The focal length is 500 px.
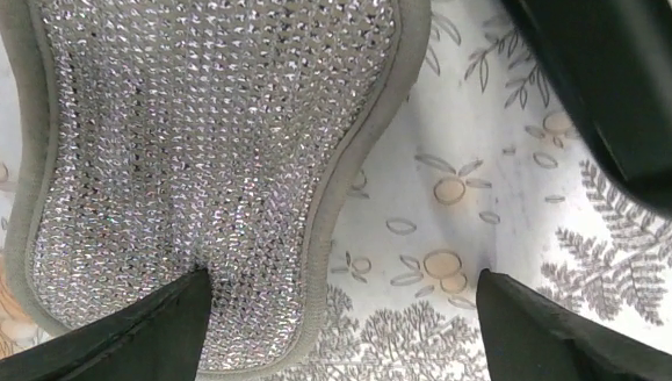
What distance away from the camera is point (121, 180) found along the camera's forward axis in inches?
5.65

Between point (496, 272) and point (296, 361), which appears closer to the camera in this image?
point (496, 272)

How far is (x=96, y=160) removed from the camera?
14.2 cm

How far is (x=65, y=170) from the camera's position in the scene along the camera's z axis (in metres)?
0.14

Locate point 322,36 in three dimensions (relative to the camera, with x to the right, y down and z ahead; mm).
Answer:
(-3, -38, 125)

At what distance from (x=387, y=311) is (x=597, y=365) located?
0.290 feet

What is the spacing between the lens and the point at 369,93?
129 mm

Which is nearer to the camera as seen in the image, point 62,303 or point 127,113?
point 127,113

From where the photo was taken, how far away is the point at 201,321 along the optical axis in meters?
0.14

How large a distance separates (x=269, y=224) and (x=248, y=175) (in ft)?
0.05

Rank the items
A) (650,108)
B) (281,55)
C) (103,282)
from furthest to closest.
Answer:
(103,282) > (281,55) > (650,108)

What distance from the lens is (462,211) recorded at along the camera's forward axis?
14.2 centimetres

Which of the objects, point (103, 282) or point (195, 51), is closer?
point (195, 51)

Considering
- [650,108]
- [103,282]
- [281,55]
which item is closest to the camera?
[650,108]

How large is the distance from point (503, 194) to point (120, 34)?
4.30 inches

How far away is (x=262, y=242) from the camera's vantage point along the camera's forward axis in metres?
0.14

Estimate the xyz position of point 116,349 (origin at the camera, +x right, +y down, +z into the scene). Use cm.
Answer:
(-3.8, 2.8, 8.7)

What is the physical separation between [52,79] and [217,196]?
0.170ft

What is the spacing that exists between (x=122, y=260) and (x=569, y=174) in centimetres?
13.2

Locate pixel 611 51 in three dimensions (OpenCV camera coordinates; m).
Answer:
(0.057, -0.029, 0.103)

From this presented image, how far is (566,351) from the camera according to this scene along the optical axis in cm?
8.4

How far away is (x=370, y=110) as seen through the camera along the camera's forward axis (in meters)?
0.13

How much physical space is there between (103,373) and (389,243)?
0.289 ft
